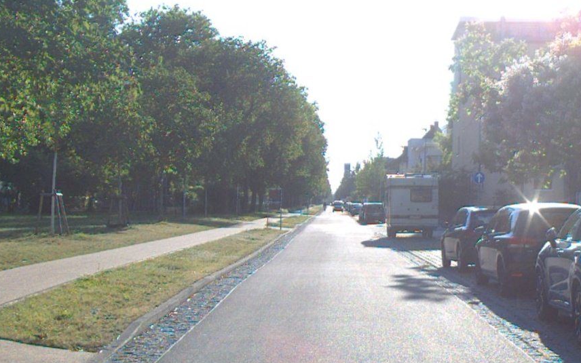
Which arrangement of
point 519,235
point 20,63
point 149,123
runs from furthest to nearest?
point 149,123, point 20,63, point 519,235

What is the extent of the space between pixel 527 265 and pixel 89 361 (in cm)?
874

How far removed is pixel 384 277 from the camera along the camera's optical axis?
2237 cm

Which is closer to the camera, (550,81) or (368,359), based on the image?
(368,359)

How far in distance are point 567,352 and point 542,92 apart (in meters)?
19.4

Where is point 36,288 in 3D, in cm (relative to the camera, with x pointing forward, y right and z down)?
(1650, -374, 152)

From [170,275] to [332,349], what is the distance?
10056 millimetres

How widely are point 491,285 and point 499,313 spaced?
15.8ft

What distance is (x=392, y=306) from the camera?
15.8 m

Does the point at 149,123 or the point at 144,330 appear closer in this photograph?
the point at 144,330

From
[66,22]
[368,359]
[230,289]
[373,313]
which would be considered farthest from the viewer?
[66,22]

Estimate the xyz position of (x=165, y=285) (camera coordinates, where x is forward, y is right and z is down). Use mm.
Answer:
(18251, -2044, 1646)

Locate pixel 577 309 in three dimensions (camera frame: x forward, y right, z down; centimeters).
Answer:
(1231, 328, 139)

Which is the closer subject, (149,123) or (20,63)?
(20,63)

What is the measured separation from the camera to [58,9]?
2337 cm

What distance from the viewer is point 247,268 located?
83.5 feet

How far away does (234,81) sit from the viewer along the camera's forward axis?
78601 millimetres

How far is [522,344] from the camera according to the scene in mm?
12057

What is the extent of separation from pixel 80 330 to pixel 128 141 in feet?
105

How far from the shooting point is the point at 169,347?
1178cm

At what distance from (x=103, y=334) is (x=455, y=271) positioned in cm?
1351

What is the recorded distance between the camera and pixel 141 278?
781 inches

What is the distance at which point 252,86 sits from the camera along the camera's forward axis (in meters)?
79.5
